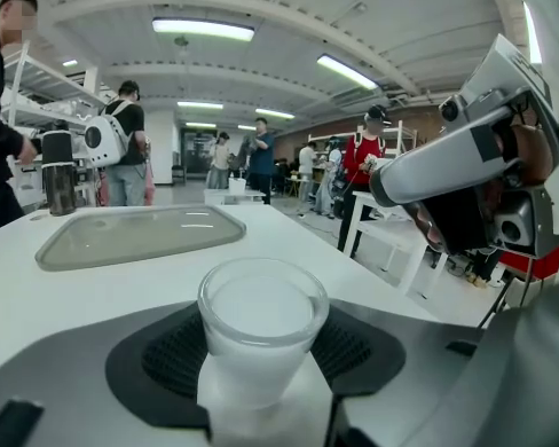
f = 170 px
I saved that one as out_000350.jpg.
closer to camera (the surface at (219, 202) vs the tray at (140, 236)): The tray at (140, 236)
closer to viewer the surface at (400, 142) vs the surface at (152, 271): The surface at (152, 271)
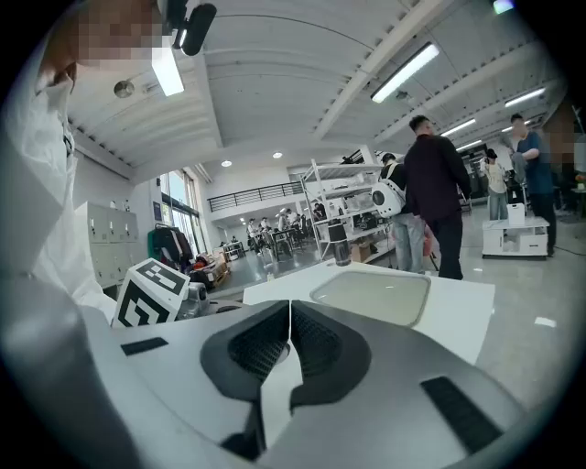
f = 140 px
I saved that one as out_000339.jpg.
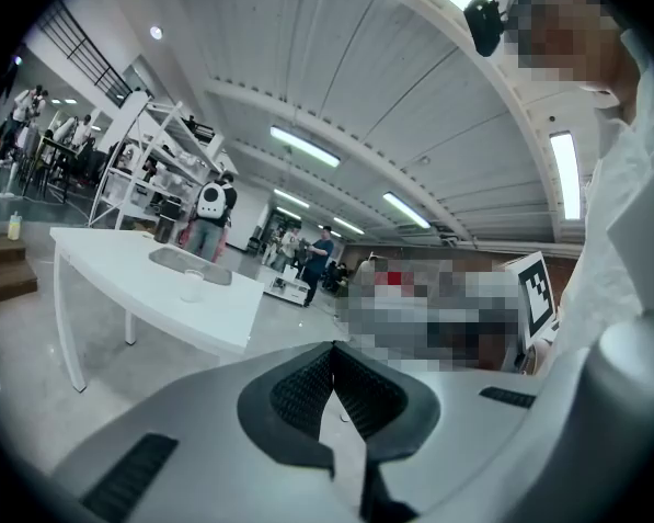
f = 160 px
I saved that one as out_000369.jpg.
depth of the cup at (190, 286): 0.39 m
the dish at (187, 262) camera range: 0.65 m
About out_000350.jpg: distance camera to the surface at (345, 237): 1.80 m
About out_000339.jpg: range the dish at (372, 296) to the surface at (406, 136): 5.34 m
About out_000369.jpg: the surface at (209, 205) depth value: 1.73 m
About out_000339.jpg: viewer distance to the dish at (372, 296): 0.37 m
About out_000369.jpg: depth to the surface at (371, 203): 4.26 m
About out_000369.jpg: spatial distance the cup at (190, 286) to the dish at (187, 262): 0.38 m
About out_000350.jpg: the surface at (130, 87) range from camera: 0.98 m
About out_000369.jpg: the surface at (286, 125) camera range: 2.43 m
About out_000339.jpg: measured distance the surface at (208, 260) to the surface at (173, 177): 4.01 m
